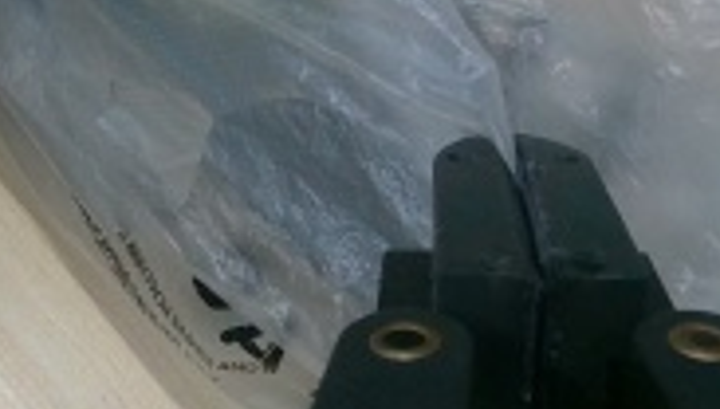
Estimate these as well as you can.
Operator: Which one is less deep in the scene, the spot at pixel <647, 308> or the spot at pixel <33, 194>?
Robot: spot at pixel <647, 308>
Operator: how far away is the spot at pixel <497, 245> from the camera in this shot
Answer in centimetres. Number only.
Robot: 8.2
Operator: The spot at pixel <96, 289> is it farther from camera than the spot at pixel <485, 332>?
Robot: Yes.
